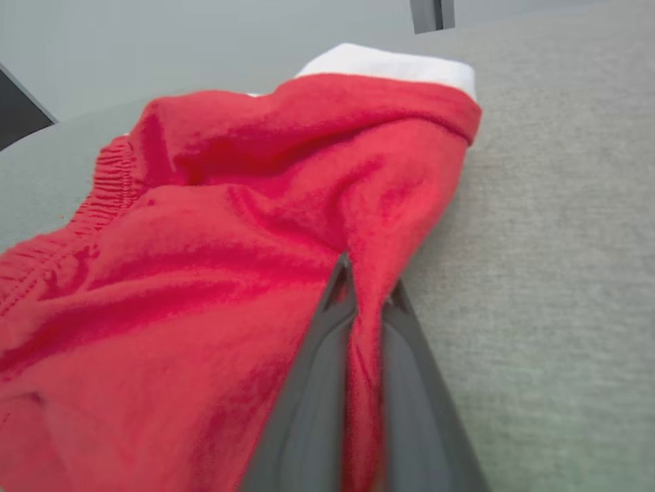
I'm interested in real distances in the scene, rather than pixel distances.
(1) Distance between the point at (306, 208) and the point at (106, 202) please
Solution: 10.3 cm.
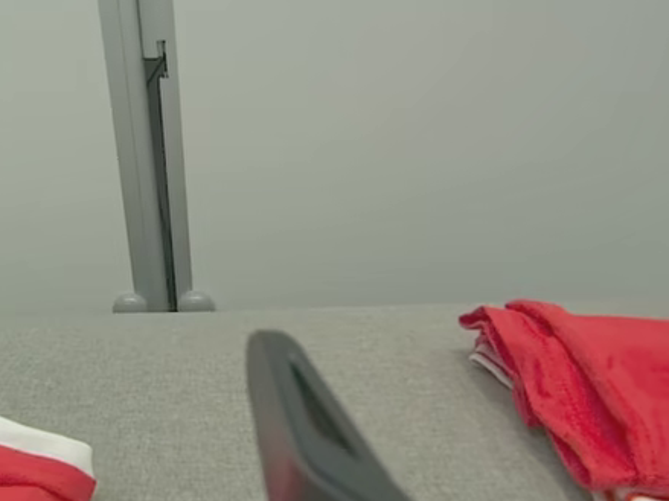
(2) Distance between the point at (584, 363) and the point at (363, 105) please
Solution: 42.1 cm.
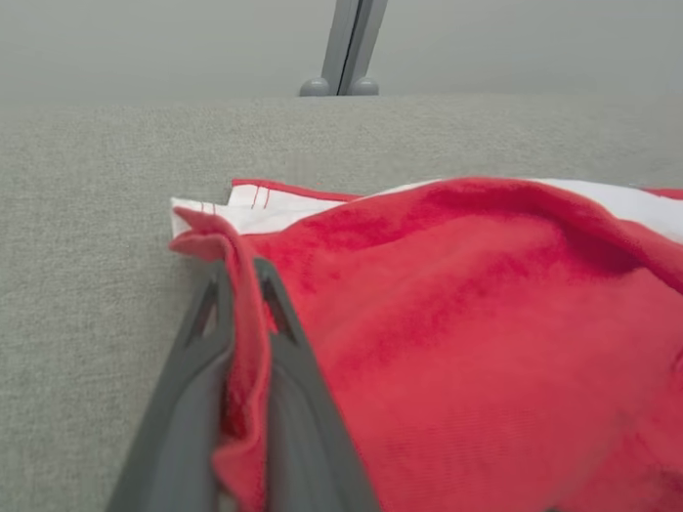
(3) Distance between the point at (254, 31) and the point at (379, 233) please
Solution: 47.7 cm.
